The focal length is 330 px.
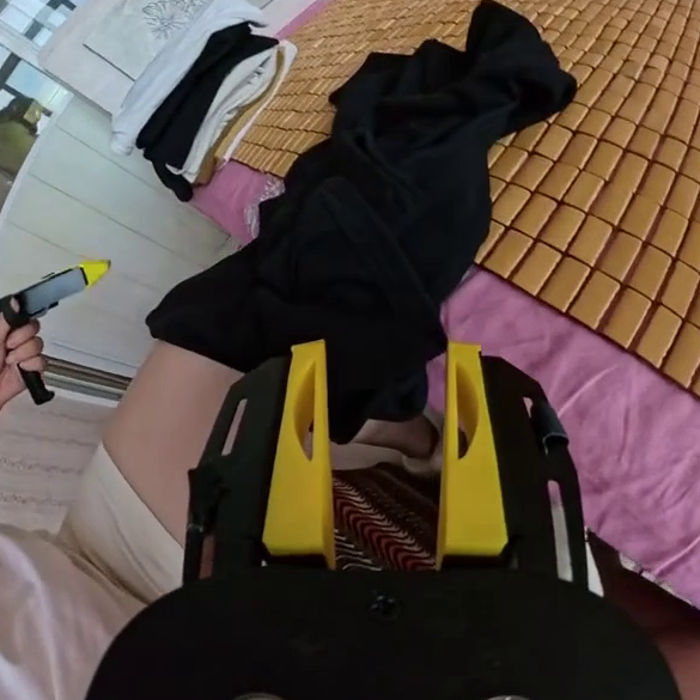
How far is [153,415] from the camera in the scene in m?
0.26

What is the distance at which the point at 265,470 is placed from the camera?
2.93 inches

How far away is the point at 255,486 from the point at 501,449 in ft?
0.19

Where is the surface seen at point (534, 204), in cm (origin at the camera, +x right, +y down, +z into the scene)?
(14.1, -11.4, 21.9)

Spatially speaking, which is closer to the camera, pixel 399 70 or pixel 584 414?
pixel 584 414

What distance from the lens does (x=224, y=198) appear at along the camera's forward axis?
0.52 metres

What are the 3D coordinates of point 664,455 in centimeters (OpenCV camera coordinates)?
(18.4, 6.5, 13.6)

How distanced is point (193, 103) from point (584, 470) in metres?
0.71

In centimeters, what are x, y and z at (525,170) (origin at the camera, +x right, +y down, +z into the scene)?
(14.3, -15.0, 22.8)

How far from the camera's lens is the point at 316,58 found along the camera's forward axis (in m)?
0.52

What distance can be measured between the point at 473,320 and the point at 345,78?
0.46 m

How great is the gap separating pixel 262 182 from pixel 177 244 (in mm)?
935

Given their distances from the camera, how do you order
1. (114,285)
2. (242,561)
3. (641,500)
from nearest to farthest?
(242,561)
(641,500)
(114,285)

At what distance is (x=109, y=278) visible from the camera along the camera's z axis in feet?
3.45

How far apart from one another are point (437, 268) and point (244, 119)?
1.808 ft

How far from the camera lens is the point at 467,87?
22.2cm

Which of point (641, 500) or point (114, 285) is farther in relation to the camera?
point (114, 285)

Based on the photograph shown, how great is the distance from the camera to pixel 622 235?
17.7cm

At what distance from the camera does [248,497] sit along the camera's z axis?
0.228 feet

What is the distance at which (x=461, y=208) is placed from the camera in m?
0.22

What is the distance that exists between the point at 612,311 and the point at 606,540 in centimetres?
15.7

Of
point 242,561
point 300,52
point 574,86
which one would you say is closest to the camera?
point 242,561

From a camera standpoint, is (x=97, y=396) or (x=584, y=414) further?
(x=97, y=396)
